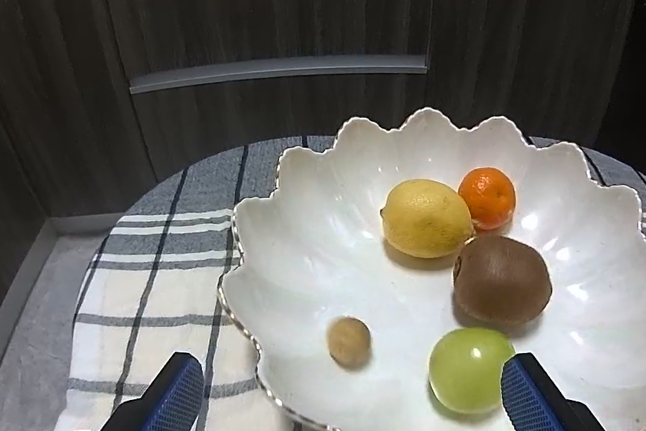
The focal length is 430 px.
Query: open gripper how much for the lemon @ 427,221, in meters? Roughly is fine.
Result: 0.06 m
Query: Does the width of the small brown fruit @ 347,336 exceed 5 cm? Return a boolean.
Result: False
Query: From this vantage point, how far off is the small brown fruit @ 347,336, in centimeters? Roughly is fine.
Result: 24 cm
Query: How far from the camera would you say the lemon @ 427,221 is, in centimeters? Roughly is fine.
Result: 27 cm
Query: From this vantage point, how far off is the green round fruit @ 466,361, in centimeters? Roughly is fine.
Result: 20 cm
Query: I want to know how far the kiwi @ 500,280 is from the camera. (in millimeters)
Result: 235 mm
